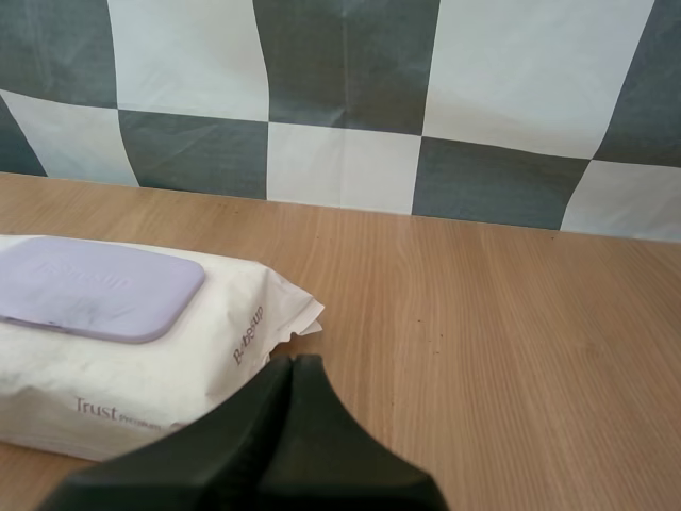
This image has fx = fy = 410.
distance from camera to the pack at (212, 350)? Answer in centimeters. Just the number.
Answer: 19.3
Which one is closer up, the surface at (5, 381) or the surface at (553, 464)?
Answer: surface at (5, 381)
Which one is farther, camera-wise: the surface at (437, 121) or the surface at (604, 344)?
Answer: surface at (437, 121)
In three-dimensional space, how far apart are the surface at (437, 121) and the pack at (212, 350)? Answer in centimeters. Just the number.
Answer: 30.3
How far does the camera sit from the surface at (208, 365)? Answer in centimeters. Just the number.
Answer: 18.6
